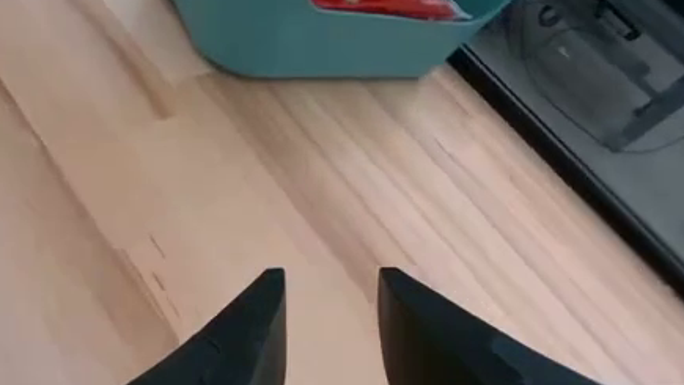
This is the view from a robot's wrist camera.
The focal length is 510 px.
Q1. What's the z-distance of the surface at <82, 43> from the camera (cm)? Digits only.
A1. 31

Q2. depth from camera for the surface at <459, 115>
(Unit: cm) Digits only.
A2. 48

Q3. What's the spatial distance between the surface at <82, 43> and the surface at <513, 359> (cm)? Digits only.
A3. 33

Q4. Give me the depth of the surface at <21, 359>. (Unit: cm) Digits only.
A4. 20

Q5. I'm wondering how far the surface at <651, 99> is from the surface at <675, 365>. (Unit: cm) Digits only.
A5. 260

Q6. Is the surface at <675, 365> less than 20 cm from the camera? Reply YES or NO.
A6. NO

